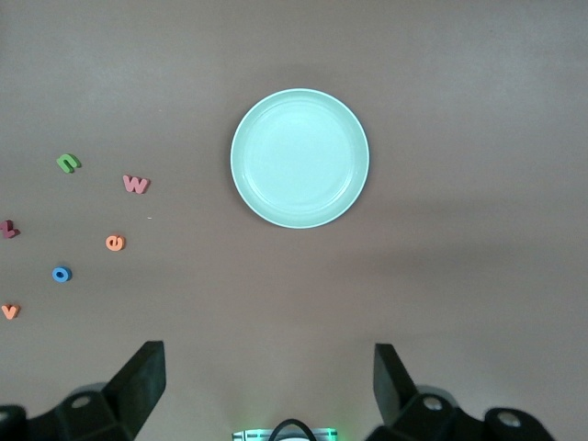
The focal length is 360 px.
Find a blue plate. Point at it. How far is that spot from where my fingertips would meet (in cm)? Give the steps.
Where the fingertips would meet: pixel (272, 351), depth ~ 16.4 cm
Blue plate: pixel (299, 151), depth ~ 52.5 cm
Ahead = object depth - fingertip depth = 52.5 - 16.4 = 36.1 cm
Right of the fingertips ~ 1.5 cm
Down from the fingertips ~ -16.4 cm
Straight-line distance = sqrt(ahead**2 + right**2 + down**2) = sqrt(36.1**2 + 1.5**2 + (-16.4)**2) = 39.7 cm
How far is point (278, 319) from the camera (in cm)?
60.3
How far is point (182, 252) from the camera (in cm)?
56.8
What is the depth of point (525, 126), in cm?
52.6
